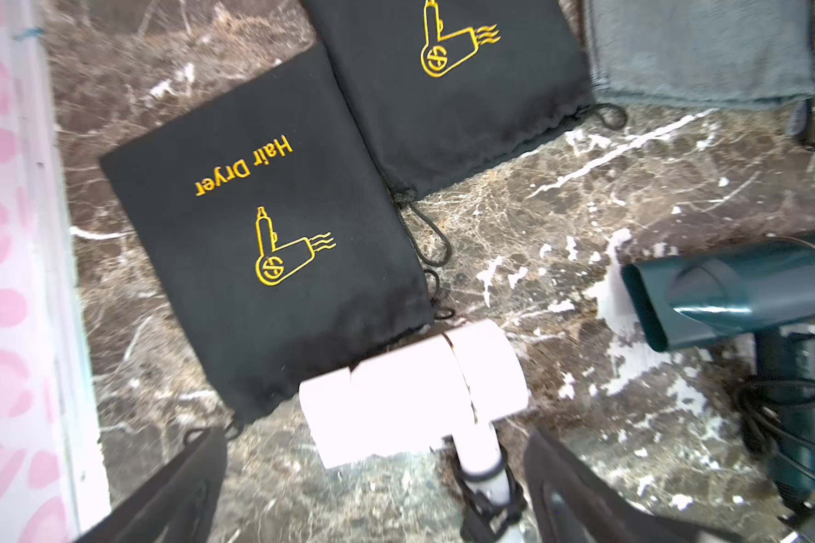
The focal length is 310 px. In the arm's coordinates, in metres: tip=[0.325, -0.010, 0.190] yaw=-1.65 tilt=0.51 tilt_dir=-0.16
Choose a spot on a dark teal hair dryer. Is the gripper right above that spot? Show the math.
Dark teal hair dryer: at (727, 293)
Where the gripper would land: (363, 337)
Gap right in the image ≈ 0.265 m
Gap up in the image ≈ 0.037 m
Image right, in the arm's axes = (cos(yaw), sin(yaw)) = (cos(-1.65), sin(-1.65)) = (-0.079, -0.997)
Image up, in the arm's axes = (-sin(yaw), cos(yaw)) = (0.997, -0.079)
Move = gap right · image right + gap up · image up = 0.265 · (-0.079, -0.997) + 0.037 · (0.997, -0.079) = (0.016, -0.267) m
New position = tip + move = (0.325, -0.010) + (0.016, -0.267) = (0.341, -0.277) m
Length of the move = √(0.016² + (-0.267)²) = 0.267 m
Lined up (within 0.02 m)? 0.267 ≥ 0.02, so no
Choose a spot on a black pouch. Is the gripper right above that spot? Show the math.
Black pouch: at (249, 189)
Where the gripper would land: (363, 337)
Gap right in the image ≈ -0.099 m
Gap up in the image ≈ 0.120 m
Image right, in the arm's axes = (cos(yaw), sin(yaw)) = (cos(-1.65), sin(-1.65)) = (-0.079, -0.997)
Image up, in the arm's axes = (-sin(yaw), cos(yaw)) = (0.997, -0.079)
Move = gap right · image right + gap up · image up = -0.099 · (-0.079, -0.997) + 0.120 · (0.997, -0.079) = (0.127, 0.089) m
New position = tip + move = (0.325, -0.010) + (0.127, 0.089) = (0.452, 0.079) m
Length of the move = √(0.127² + 0.089²) = 0.155 m
Lined up (within 0.02 m)? 0.155 ≥ 0.02, so no
